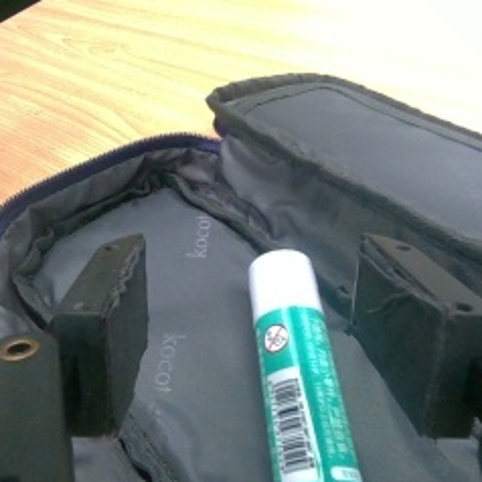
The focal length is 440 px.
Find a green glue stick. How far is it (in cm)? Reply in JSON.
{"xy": [314, 460], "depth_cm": 12.1}
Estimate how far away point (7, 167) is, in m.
0.28
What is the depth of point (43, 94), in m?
0.34
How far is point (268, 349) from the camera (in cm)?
14.8
